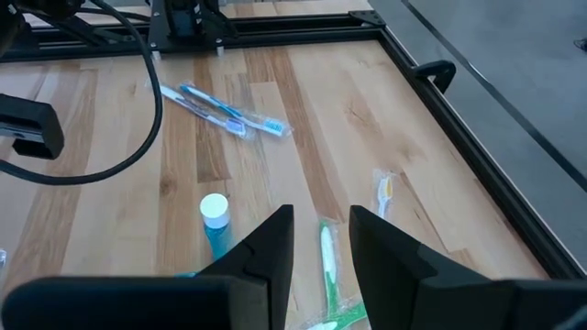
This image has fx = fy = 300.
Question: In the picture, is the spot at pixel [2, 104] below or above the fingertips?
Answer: above

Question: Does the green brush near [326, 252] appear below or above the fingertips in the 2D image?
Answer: below

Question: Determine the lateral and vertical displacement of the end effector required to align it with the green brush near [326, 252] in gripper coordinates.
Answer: 2.3 cm right, 13.7 cm down

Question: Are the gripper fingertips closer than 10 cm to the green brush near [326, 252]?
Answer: no

